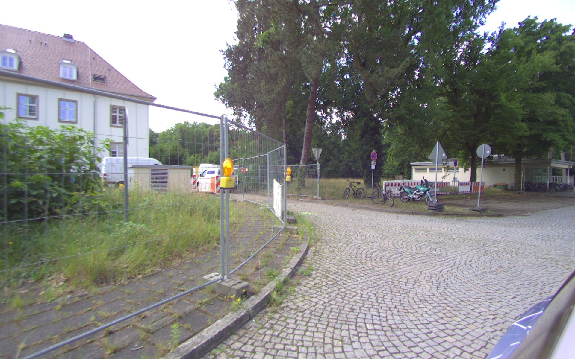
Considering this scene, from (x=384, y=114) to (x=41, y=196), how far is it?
1963cm

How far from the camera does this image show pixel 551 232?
27.7 ft

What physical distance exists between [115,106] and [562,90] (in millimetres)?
44917

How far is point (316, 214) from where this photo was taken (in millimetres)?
10262

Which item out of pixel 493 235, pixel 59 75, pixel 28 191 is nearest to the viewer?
pixel 59 75

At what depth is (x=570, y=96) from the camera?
2801cm

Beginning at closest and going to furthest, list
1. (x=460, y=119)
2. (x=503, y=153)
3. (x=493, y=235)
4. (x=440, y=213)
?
(x=493, y=235) → (x=440, y=213) → (x=460, y=119) → (x=503, y=153)

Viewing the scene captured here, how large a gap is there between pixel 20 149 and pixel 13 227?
191 centimetres

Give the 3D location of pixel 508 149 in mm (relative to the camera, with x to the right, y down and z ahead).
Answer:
(26338, -2963, 34731)

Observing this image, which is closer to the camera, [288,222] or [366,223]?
[288,222]

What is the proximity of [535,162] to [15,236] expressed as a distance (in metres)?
46.2

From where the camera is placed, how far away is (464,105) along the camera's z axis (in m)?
25.0

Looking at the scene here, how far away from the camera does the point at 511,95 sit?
23.3 metres

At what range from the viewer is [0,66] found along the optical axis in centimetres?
181

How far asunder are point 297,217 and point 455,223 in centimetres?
526

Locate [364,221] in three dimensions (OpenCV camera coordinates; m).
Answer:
(2.51, 1.36, 9.30)

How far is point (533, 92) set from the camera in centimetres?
2443

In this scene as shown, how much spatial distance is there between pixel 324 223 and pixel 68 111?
31.1 meters

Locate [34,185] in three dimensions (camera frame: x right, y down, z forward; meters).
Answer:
(-4.53, 0.16, 5.41)

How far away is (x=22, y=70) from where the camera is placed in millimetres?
1897

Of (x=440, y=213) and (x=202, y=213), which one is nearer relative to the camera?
(x=202, y=213)

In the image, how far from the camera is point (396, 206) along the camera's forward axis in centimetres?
1382

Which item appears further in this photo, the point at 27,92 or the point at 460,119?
the point at 27,92
